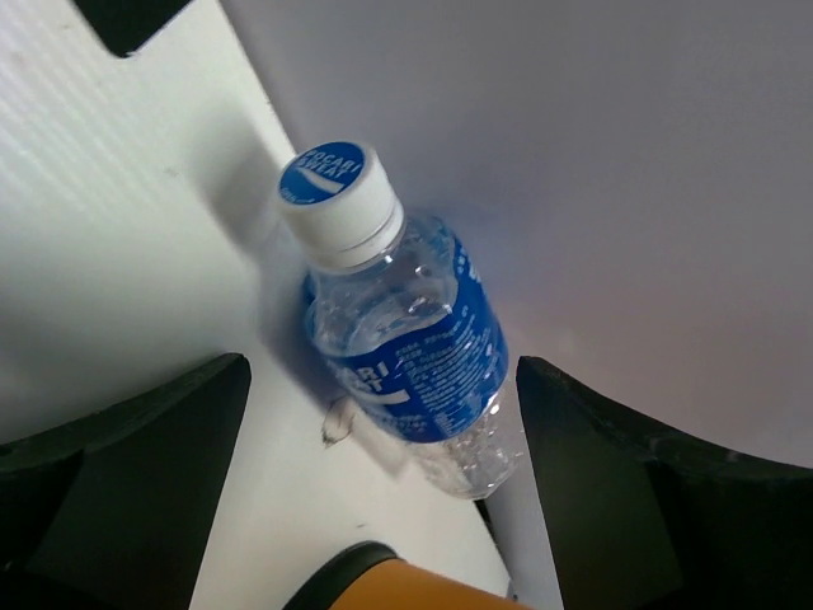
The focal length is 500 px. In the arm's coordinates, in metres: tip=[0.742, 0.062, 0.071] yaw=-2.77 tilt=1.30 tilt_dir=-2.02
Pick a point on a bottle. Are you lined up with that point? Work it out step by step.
Bottle: pixel (402, 324)
Going straight down, the gripper lands at: (363, 364)
Offset right in the picture ≈ 0.002 m
Offset up in the picture ≈ 0.012 m
Picture right, in the arm's axes = (cos(yaw), sin(yaw)) = (cos(-2.77), sin(-2.77)) = (-0.932, -0.363)
Picture up, in the arm's axes = (-sin(yaw), cos(yaw)) = (0.363, -0.932)
Move = offset right × picture right + offset up × picture up = 0.002 × (-0.932, -0.363) + 0.012 × (0.363, -0.932) = (0.002, -0.012) m
Goal = tip + move = (0.742, 0.062) + (0.002, -0.012) = (0.744, 0.050) m
Distance to move = √(0.002² + (-0.012)²) = 0.012 m
Lined up (within 0.02 m)? 0.012 < 0.02, so yes
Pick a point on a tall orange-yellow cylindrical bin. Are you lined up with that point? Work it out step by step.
Tall orange-yellow cylindrical bin: pixel (365, 577)
Going straight down, the gripper lands at: (363, 364)
Offset right in the picture ≈ 0.047 m
Offset up in the picture ≈ -0.115 m
Picture right, in the arm's axes = (cos(yaw), sin(yaw)) = (cos(-2.77), sin(-2.77)) = (-0.932, -0.363)
Picture up, in the arm's axes = (-sin(yaw), cos(yaw)) = (0.363, -0.932)
Move = offset right × picture right + offset up × picture up = 0.047 × (-0.932, -0.363) + (-0.115) × (0.363, -0.932) = (-0.086, 0.090) m
Goal = tip + move = (0.742, 0.062) + (-0.086, 0.090) = (0.656, 0.152) m
Distance to move = √((-0.086)² + 0.090²) = 0.124 m
Lined up (within 0.02 m)? 0.124 ≥ 0.02, so no
